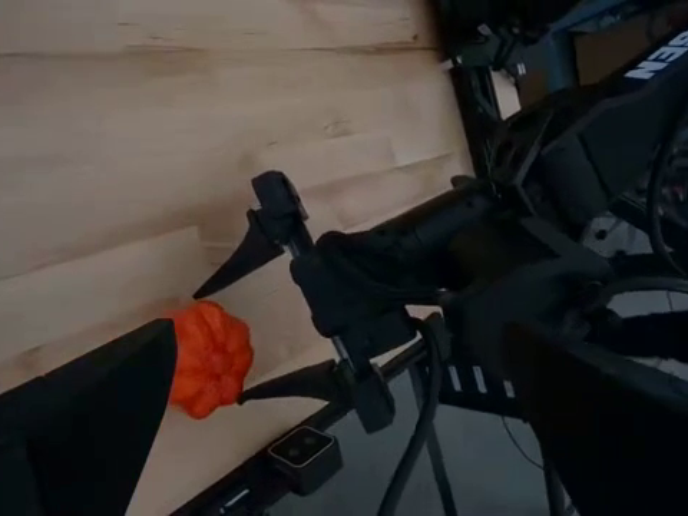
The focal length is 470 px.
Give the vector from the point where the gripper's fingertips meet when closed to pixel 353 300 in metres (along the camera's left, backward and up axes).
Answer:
(-0.004, -0.149, -0.003)

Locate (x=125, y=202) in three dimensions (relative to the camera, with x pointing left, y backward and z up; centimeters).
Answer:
(16.1, -32.8, 4.1)

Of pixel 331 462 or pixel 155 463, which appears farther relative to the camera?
pixel 331 462

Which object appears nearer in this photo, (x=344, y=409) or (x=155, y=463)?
(x=155, y=463)

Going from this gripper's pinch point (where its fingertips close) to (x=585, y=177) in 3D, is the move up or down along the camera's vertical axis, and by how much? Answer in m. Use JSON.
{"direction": "up", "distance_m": 0.068}

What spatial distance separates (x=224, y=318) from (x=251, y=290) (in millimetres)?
74

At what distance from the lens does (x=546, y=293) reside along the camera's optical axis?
234 millimetres

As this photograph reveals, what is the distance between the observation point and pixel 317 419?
44.1 cm

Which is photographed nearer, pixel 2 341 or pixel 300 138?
pixel 2 341

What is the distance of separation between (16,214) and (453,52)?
0.56m

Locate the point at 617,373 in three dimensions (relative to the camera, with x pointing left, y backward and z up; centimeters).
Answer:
(-4.5, -8.0, -1.9)

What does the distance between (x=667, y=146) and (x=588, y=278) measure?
0.12 metres

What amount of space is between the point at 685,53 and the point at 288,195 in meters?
0.24

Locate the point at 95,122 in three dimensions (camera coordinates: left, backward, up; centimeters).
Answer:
(17.8, -31.7, 9.7)

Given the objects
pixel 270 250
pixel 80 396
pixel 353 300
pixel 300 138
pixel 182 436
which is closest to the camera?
pixel 80 396

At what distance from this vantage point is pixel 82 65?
1.027 ft

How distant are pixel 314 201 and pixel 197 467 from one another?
0.851 ft

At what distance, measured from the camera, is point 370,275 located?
270 mm

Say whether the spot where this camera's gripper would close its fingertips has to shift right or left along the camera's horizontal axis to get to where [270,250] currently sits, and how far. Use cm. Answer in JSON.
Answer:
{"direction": "left", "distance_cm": 5.2}

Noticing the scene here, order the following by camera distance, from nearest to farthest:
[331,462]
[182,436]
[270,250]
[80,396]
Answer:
[80,396], [270,250], [182,436], [331,462]

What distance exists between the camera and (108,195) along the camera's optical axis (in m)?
0.32

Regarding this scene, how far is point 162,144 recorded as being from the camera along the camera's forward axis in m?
0.35

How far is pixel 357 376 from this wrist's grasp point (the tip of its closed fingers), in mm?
193

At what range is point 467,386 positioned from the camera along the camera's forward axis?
2.537 feet

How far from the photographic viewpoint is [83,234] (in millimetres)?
307

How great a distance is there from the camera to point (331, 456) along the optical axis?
14.94 inches

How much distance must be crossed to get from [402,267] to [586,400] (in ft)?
0.68
